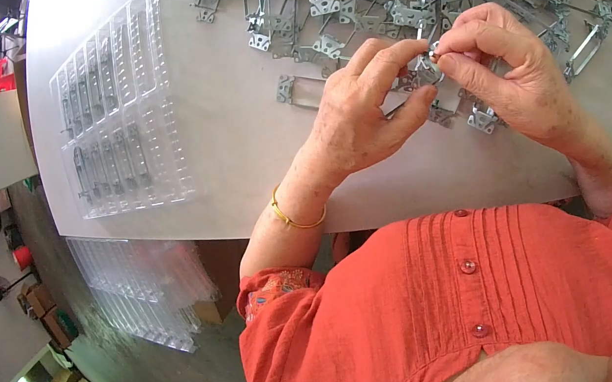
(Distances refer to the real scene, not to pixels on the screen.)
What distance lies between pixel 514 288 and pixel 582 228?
0.302ft

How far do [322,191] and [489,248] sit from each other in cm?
16.5

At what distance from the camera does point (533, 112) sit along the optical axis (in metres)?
0.170

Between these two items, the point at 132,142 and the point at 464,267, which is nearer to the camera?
the point at 464,267

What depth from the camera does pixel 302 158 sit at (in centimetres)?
29.6

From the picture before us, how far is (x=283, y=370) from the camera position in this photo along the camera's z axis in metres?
0.235

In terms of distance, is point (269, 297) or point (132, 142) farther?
point (132, 142)

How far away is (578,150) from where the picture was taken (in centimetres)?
17.3

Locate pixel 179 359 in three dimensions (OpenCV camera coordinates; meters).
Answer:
(-1.172, 1.454, 2.167)

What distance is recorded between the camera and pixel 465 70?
0.191m

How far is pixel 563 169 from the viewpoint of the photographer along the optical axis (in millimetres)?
278

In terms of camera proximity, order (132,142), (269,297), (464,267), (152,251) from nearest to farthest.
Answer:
(464,267) → (269,297) → (132,142) → (152,251)

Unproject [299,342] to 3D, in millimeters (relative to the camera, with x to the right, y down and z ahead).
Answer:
(-12, 139, 255)

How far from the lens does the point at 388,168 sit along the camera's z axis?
34.6 cm

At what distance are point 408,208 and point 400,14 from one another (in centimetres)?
22.7

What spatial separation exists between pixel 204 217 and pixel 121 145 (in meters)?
0.212

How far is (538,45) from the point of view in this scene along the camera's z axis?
0.150 metres

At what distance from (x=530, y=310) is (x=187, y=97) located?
46.6 cm

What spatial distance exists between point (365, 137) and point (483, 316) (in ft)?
0.573

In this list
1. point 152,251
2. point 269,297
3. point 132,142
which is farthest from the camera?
point 152,251

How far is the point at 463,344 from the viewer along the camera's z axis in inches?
6.97

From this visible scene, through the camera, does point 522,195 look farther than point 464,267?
Yes

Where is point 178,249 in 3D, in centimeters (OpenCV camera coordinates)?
(-33.7, 15.5, 72.5)
